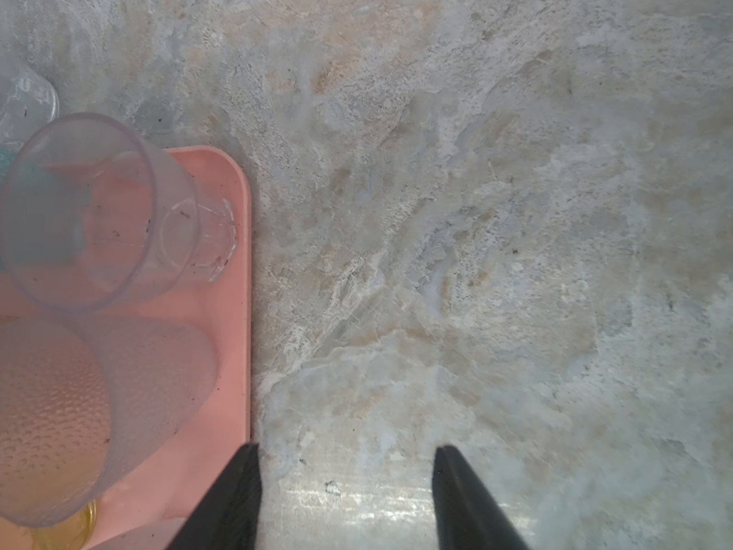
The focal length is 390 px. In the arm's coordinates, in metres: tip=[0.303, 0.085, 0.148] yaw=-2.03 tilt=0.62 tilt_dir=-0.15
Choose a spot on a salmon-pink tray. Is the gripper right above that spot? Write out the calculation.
Salmon-pink tray: pixel (163, 489)
Where the gripper would land: (392, 365)
Offset right in the image ≈ -0.147 m
Offset up in the image ≈ -0.076 m
Image right, in the arm's axes = (cos(yaw), sin(yaw)) = (cos(-2.03), sin(-2.03)) = (-0.443, -0.896)
Image up, in the arm's axes = (-sin(yaw), cos(yaw)) = (0.896, -0.443)
Move = offset right × image right + offset up × image up = -0.147 × (-0.443, -0.896) + (-0.076) × (0.896, -0.443) = (-0.003, 0.165) m
Goal = tip + move = (0.303, 0.085) + (-0.003, 0.165) = (0.300, 0.250) m
Distance to move = √((-0.003)² + 0.165²) = 0.165 m
Lined up (within 0.02 m)? 0.165 ≥ 0.02, so no
